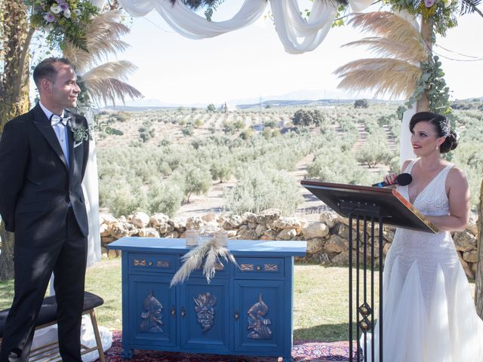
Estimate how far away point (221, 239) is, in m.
3.828
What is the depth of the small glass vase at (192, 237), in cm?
391.0
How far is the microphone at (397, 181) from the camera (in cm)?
314.6
